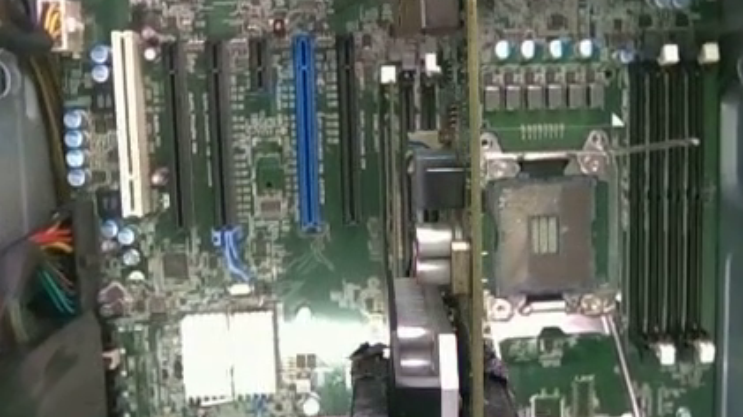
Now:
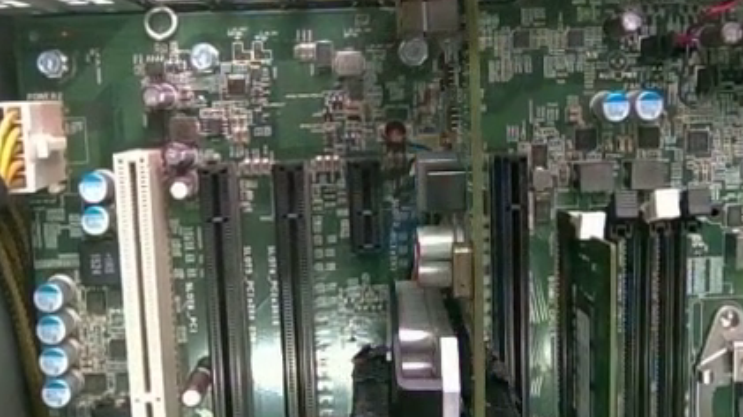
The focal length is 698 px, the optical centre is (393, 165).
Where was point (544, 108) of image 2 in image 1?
[369, 12]
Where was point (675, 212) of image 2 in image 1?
[438, 68]
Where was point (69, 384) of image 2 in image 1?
[84, 173]
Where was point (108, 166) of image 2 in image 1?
[107, 42]
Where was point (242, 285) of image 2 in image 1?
[187, 116]
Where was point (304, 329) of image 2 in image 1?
[225, 144]
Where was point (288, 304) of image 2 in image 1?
[215, 129]
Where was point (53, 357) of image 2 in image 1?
[74, 155]
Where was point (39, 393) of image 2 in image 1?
[65, 178]
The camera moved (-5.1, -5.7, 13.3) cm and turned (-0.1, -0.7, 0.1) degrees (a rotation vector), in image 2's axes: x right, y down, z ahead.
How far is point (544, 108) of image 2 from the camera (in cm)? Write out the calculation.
Same point in image 1: (369, 12)
Lens distortion: small
With the camera's turn undone = (369, 12) rotated by (0.1, 0.7, -0.1) degrees = (377, 11)
Disparity in x = 377 - 544 = -167 px
Pixels from centre = 377 - 393 = -16 px
Depth = (focal length * move right - pixels from centre * move ahead) / disparity = (698 * (-5.1) - (-16) * 13.3) / (-167) = (-3559.8 - (-212.8)) / (-167) = -3347 / (-167) = 20.0 cm
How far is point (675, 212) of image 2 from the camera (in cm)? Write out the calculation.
Same point in image 1: (438, 68)
Lens distortion: small
With the camera's turn undone = (438, 68) rotated by (0.1, 0.7, -0.1) degrees = (446, 67)
Disparity in x = 446 - 675 = -229 px
Pixels from centre = 446 - 393 = 53 px
Depth = (focal length * move right - pixels from centre * move ahead) / disparity = (698 * (-5.1) - 53 * 13.3) / (-229) = (-3559.8 - 704.9) / (-229) = -4264.7 / (-229) = 18.6 cm
